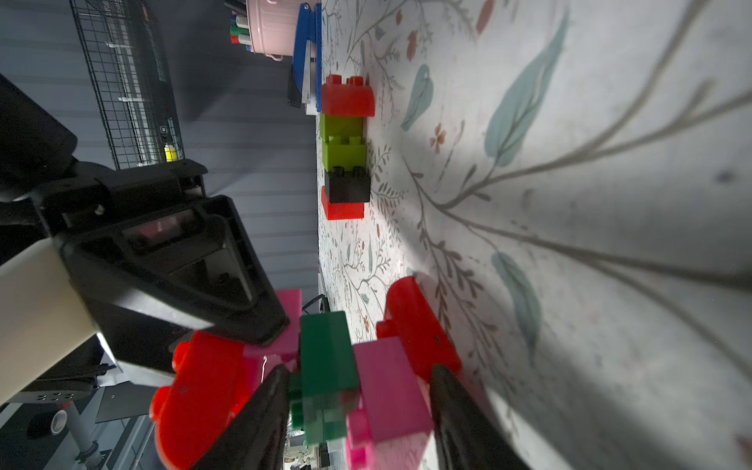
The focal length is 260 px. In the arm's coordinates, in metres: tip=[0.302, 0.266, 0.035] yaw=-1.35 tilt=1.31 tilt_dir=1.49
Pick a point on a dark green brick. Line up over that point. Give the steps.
Dark green brick: at (325, 350)
Spot straight below the gripper: (365, 380)
Offset right in the image ≈ -0.011 m
Offset up in the image ≈ 0.008 m
Image right, in the arm's axes = (cos(yaw), sin(yaw)) = (cos(-1.35), sin(-1.35)) = (0.219, -0.976)
Image up, in the arm's axes = (-sin(yaw), cos(yaw)) = (0.976, 0.219)
Move = offset right × image right + offset up × image up = -0.011 × (0.219, -0.976) + 0.008 × (0.976, 0.219) = (0.005, 0.012) m
New position = tip + move = (0.302, 0.266) + (0.005, 0.012) = (0.307, 0.278) m
Length of the move = √(0.005² + 0.012²) = 0.013 m
Lined up before moving (within 0.02 m)? 0.013 < 0.02, so yes
